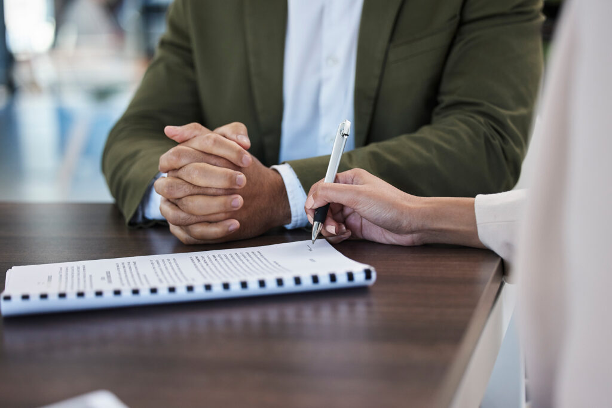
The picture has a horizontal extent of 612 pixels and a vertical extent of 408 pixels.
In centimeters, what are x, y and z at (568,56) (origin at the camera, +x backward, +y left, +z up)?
(-33, -15, 9)

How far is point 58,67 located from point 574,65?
7.59 meters

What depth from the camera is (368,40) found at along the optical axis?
120 cm

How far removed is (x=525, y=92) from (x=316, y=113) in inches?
18.1

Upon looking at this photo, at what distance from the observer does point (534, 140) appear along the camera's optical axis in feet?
4.03

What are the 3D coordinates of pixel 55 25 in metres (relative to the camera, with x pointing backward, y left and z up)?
(-7.13, 3.12, 2.21)

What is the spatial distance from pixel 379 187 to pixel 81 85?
670 centimetres

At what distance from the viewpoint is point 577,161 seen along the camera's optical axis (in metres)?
0.34

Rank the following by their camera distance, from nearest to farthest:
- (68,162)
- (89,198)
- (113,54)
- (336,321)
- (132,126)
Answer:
(336,321), (132,126), (89,198), (68,162), (113,54)

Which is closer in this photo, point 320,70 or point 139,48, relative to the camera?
point 320,70

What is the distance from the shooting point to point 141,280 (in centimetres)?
56

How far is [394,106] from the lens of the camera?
123 cm

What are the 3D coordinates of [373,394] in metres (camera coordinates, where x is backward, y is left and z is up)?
(-0.36, -0.04, -0.12)

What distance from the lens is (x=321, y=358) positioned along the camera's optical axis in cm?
42

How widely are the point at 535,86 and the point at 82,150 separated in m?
5.79

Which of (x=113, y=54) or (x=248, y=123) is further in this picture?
(x=113, y=54)

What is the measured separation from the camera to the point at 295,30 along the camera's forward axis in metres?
1.28

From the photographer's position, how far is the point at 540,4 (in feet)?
3.85

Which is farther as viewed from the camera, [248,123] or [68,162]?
[68,162]

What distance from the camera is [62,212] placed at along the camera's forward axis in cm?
106

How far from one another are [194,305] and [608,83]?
0.38 meters

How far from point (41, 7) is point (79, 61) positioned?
121 cm

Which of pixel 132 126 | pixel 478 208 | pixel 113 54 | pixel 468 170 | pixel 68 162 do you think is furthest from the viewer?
pixel 113 54
